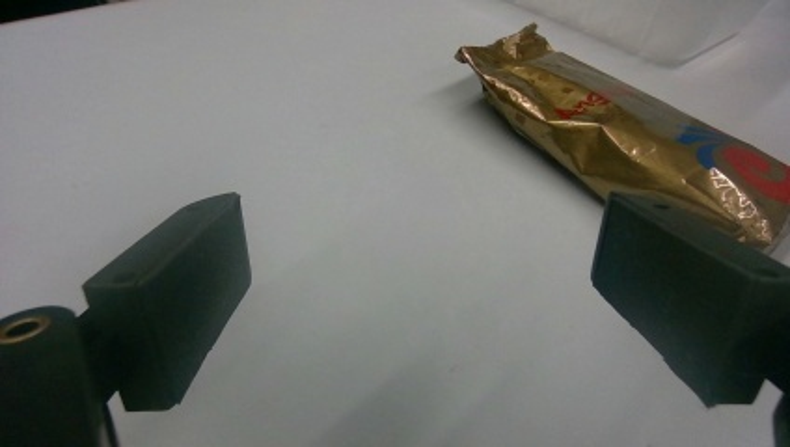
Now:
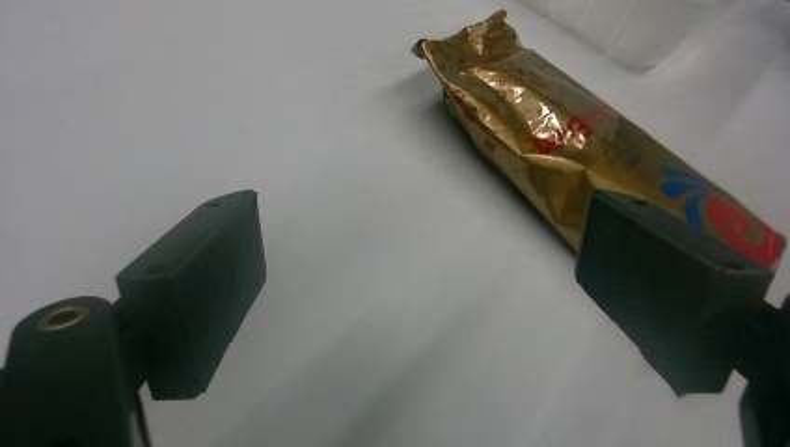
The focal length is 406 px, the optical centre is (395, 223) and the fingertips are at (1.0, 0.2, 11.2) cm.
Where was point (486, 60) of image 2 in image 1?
[518, 61]
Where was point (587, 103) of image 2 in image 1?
[608, 83]
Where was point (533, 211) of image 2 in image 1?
[560, 169]
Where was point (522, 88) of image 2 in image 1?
[549, 76]
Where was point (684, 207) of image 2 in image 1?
[696, 152]
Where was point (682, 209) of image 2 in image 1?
[694, 153]
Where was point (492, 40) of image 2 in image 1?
[525, 46]
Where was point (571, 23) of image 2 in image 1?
[603, 34]
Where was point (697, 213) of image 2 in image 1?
[710, 157]
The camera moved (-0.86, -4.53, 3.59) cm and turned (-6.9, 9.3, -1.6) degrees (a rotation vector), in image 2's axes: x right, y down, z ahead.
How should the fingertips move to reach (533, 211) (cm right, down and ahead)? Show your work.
Same point in image 1: (560, 169)
Lens distortion: small
Without the rotation = (560, 169) rotated by (6.9, -9.3, 1.6) degrees = (492, 126)
Parallax in y = 126 - 211 = -85 px
Pixels from centre = 126 - 223 = -97 px
Depth = (focal length · move down - pixels from centre · move ahead) / parallax = (406 · (-4.53) - (-97) · 3.59) / (-85) = (-1839.18 - (-348.23)) / (-85) = -1490.95 / (-85) = 17.5 cm
Right of the camera = (x - centre x) · depth / focal length = (533 - 395) · 17.5 / 406 = 5.9 cm
Down from the camera = (y - centre y) · depth / focal length = (211 - 223) · 17.5 / 406 = -0.5 cm
Offset = (right, down, depth) - fingertips = (5.9, -0.5, 17.5) - (1.0, 0.2, 11.2) = (4.9, -0.7, 6.3) cm
Would the fingertips close on that exact spot? no
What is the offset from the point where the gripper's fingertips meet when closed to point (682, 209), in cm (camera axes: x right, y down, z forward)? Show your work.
Same point in image 1: (694, 153)
Lens distortion: small
Without the rotation = (694, 153) rotated by (6.9, -9.3, 1.6) degrees = (611, 118)
Parallax in y = 118 - 209 = -91 px
Pixels from centre = 118 - 223 = -105 px
Depth = (focal length · move down - pixels from centre · move ahead) / parallax = (406 · (-4.53) - (-105) · 3.59) / (-91) = (-1839.18 - (-376.95)) / (-91) = -1462.23 / (-91) = 16.1 cm
Right of the camera ≈ 11.6 cm
Down from the camera ≈ -0.6 cm
Offset = (right, down, depth) - fingertips = (11.6, -0.6, 16.1) - (1.0, 0.2, 11.2) = (10.6, -0.8, 4.9) cm
Would the fingertips close on that exact spot? no
